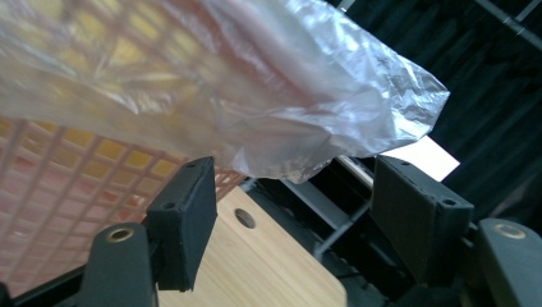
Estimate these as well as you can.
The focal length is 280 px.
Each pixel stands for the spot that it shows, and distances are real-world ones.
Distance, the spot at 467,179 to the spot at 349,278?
Approximately 111.1 cm.
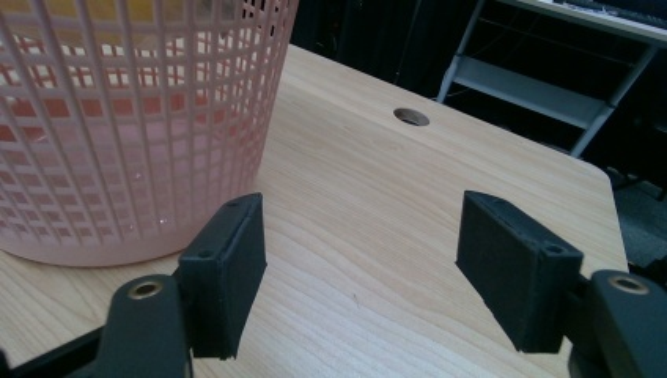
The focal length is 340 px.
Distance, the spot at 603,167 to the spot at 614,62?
Approximately 52.0 cm.
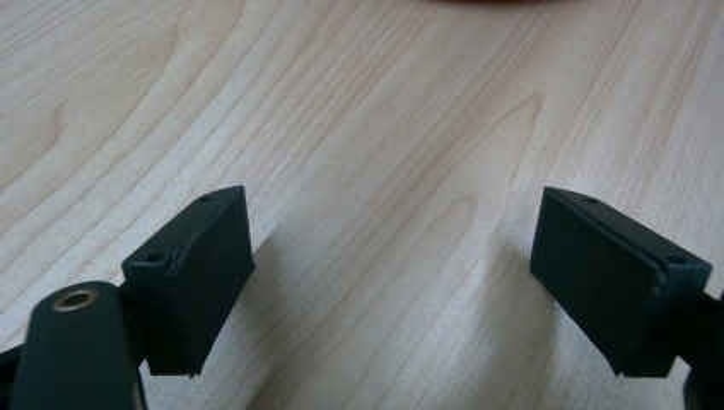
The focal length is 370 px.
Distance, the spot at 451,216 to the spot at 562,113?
Approximately 5.9 cm.
